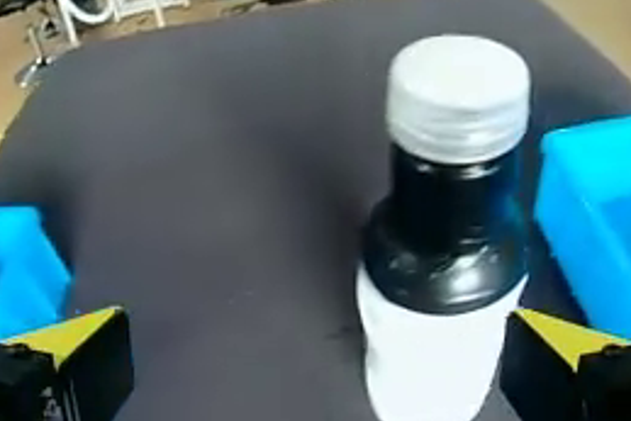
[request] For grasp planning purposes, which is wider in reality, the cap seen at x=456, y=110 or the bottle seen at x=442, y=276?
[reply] The bottle.
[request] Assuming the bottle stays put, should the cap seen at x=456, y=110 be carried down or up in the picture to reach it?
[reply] Down.
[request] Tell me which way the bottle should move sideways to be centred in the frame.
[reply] Left.
